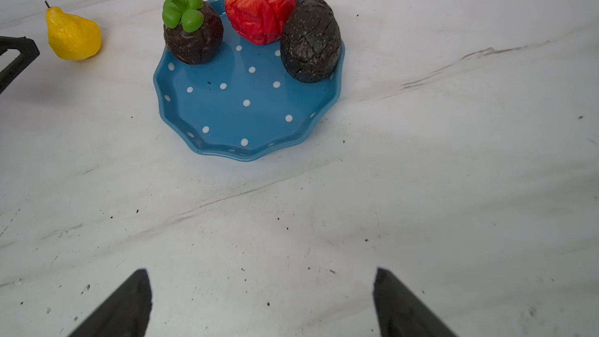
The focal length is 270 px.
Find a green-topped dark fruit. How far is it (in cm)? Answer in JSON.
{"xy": [190, 17], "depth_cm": 25.6}
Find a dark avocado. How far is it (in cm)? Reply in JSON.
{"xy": [312, 32], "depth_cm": 23.0}
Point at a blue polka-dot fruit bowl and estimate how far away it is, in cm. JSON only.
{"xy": [236, 107], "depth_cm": 27.9}
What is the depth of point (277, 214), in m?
0.243
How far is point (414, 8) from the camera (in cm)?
29.9
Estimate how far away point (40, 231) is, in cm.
27.4
